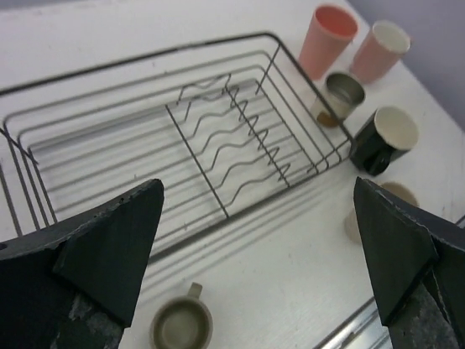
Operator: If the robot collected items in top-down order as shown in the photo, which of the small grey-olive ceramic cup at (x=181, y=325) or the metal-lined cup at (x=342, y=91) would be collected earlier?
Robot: The metal-lined cup
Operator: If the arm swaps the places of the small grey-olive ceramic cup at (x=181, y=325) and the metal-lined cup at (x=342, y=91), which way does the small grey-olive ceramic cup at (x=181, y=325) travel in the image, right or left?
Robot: Right
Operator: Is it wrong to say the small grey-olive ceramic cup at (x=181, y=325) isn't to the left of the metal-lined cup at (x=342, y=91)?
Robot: Yes
